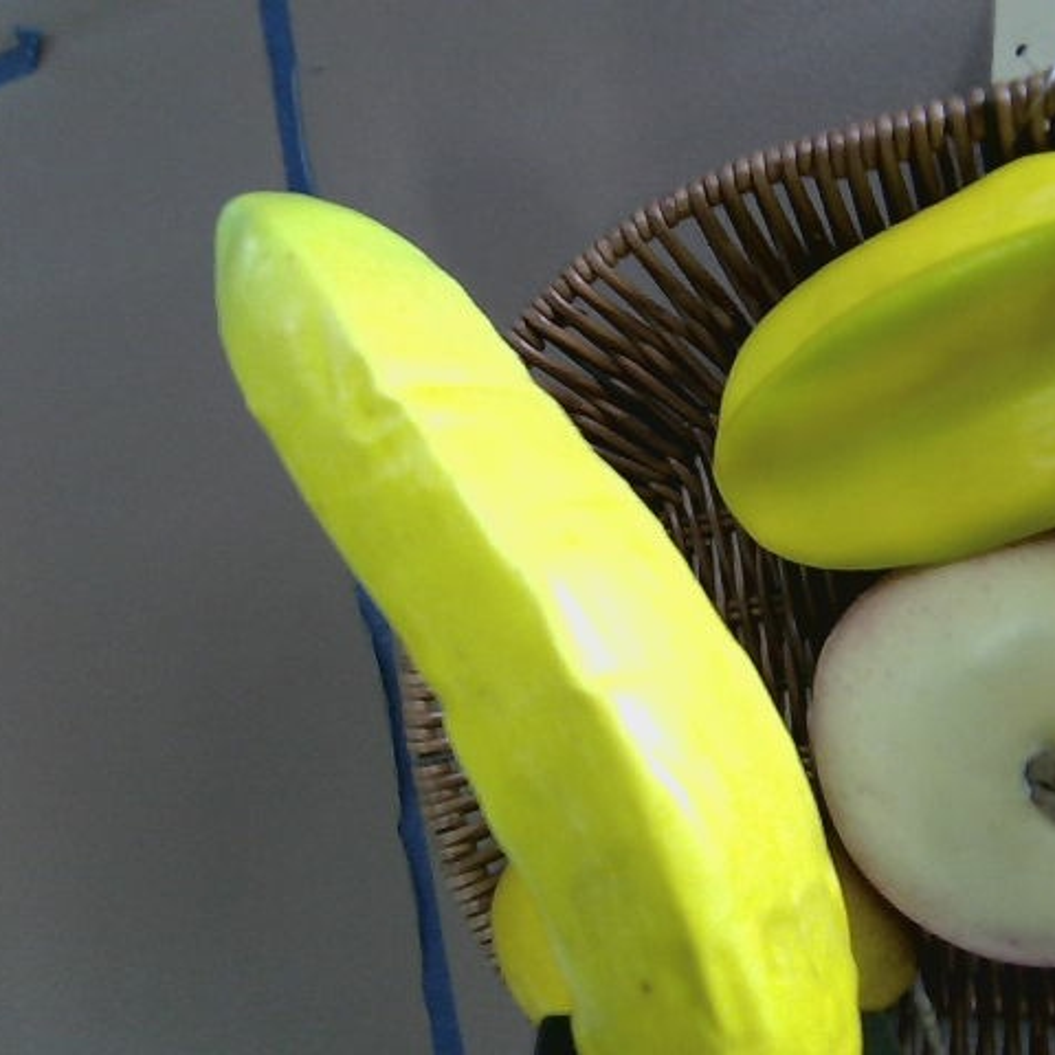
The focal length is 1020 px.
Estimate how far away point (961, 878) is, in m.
0.170
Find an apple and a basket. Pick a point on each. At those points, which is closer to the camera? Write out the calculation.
Apple: at (981, 704), depth ≈ 16.9 cm
Basket: at (634, 335), depth ≈ 23.4 cm
Depths: 16.9 < 23.4
Closer: apple
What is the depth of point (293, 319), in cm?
12.0
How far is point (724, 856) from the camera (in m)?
0.114
